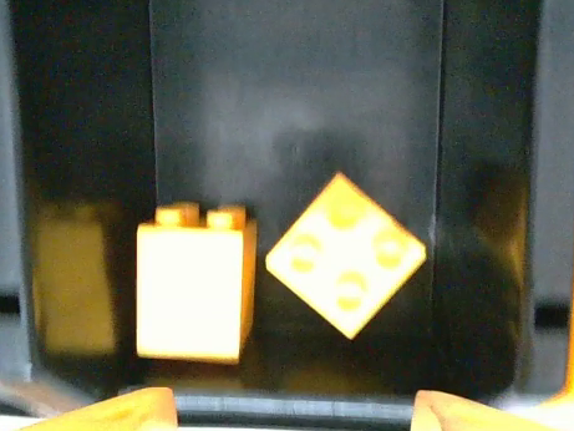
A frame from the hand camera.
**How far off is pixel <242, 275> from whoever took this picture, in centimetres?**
It's 14.6 centimetres away.

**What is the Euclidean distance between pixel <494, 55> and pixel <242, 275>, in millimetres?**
Roughly 88 millimetres in a straight line.

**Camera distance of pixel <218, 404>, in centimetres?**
The depth is 13.9 centimetres.

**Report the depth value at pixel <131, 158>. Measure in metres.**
The depth is 0.154 metres.

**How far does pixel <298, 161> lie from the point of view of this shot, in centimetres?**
The camera is 17.0 centimetres from pixel <298, 161>.

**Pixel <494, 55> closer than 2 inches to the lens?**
No

